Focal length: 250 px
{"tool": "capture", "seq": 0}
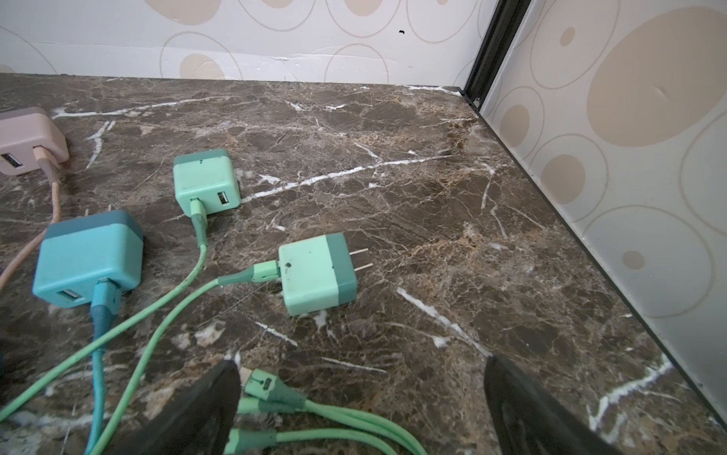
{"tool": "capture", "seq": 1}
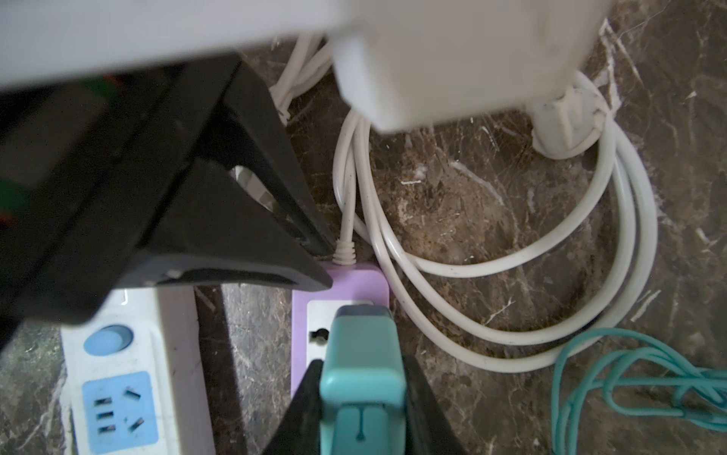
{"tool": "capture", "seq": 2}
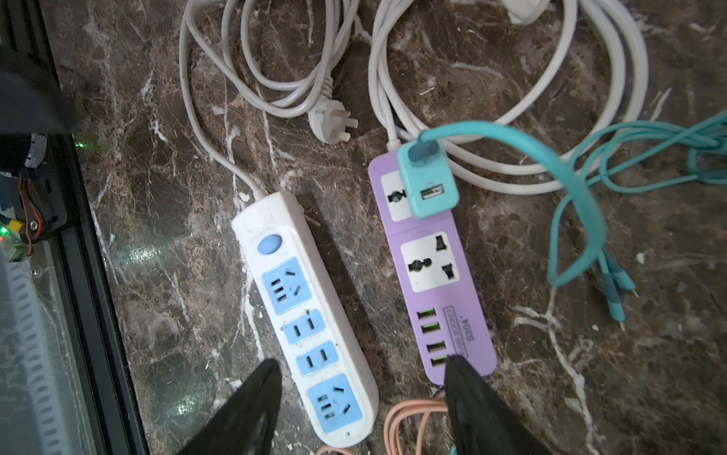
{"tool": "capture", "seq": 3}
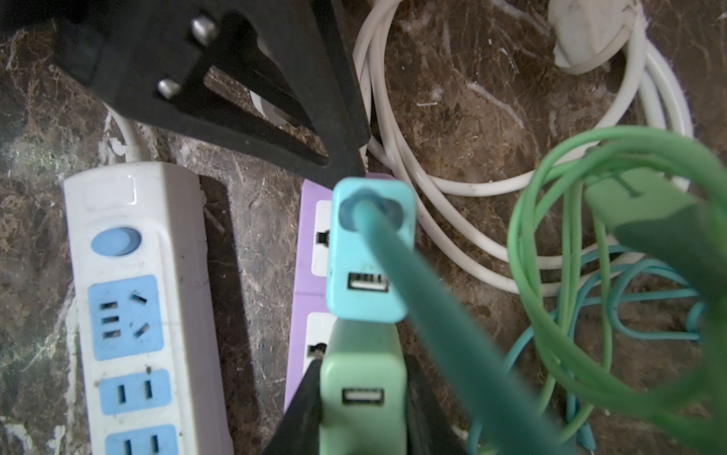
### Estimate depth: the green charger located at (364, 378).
73mm, roughly.

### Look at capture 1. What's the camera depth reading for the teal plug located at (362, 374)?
I'd estimate 73mm.

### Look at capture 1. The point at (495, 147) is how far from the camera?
Looks like 161mm.

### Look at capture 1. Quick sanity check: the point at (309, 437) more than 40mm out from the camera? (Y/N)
Y

